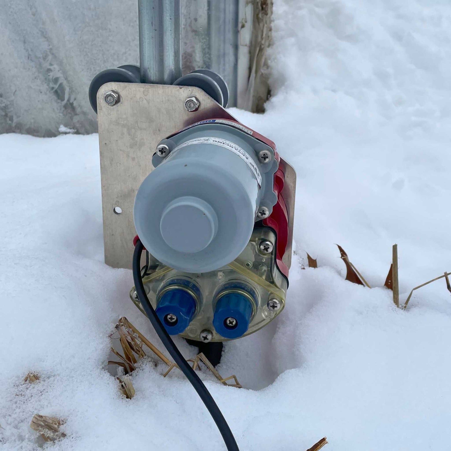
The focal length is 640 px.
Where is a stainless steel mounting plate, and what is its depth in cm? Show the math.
Location: (137, 150)
Edge pixels: (105, 261), (162, 85)
Span in pixels = sqrt((162 - 105)^2 + (261 - 85)^2) = 185 px
Real span: about 16.3 cm
Depth = focal length * real span / span in pixels = 640 * 16.3 / 185 = 56.4 cm
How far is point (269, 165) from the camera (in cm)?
48.1
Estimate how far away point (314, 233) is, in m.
0.710
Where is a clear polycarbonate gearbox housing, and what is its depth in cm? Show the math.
Location: (222, 286)
Edge pixels: (136, 305), (285, 281)
Span in pixels = sqrt((285 - 136)^2 + (305 - 281)^2) = 151 px
Real span: about 11.4 cm
Depth = focal length * real span / span in pixels = 640 * 11.4 / 151 = 48.3 cm
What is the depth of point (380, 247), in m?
0.705
